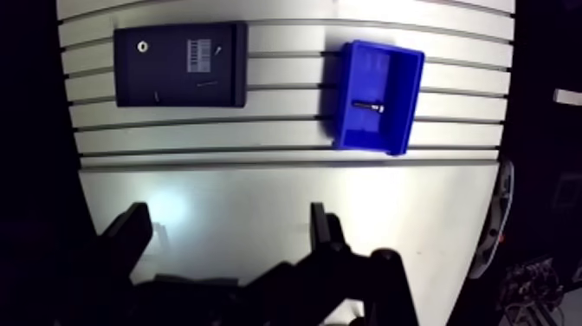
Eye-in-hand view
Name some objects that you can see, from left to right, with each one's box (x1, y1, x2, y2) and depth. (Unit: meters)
- blue plastic bin: [334, 41, 424, 155]; 0.495 m
- metal bolt: [352, 101, 385, 113]; 0.500 m

